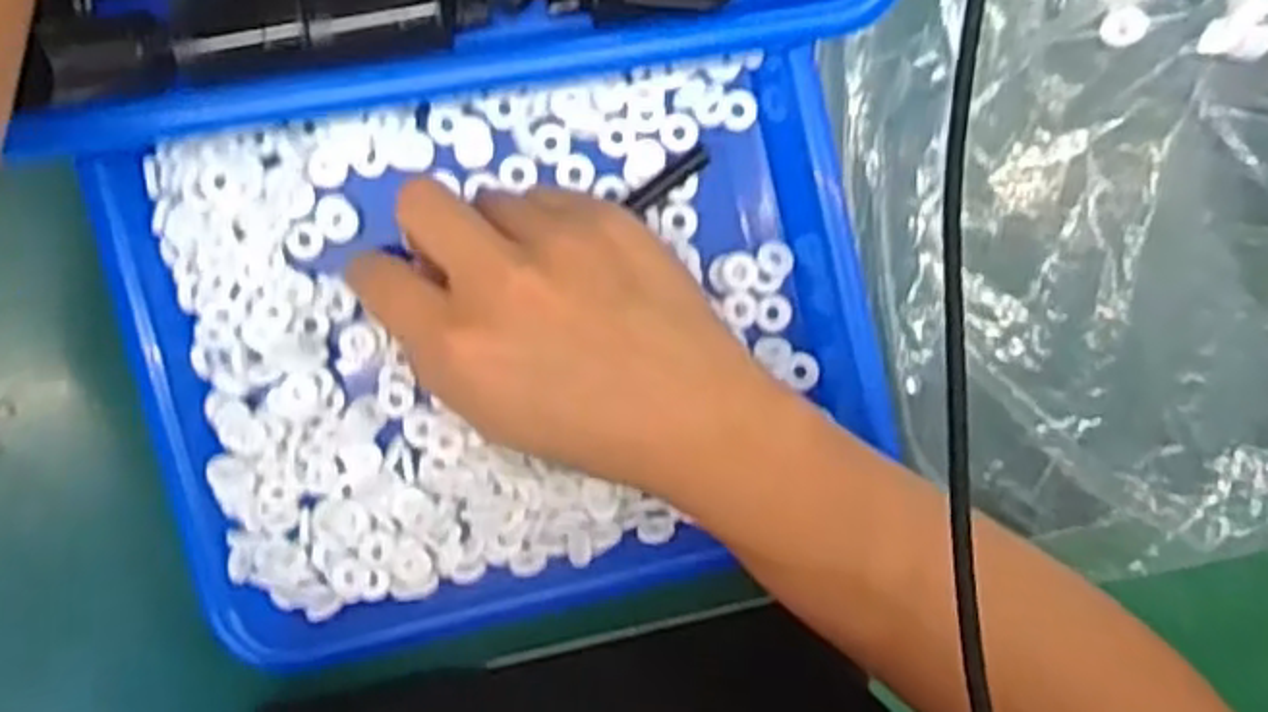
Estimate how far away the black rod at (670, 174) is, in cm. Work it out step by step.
Edge pixels: (628, 208), (706, 151)
Physical span ~ 3.5 cm
Span in pixels = sqrt((706 - 628)**2 + (208 - 151)**2) = 97 px
Focal length ~ 1140 px
Distance from the camera = focal length * physical span / span in pixels = 1140 * 3.5 / 97 = 41.1 cm
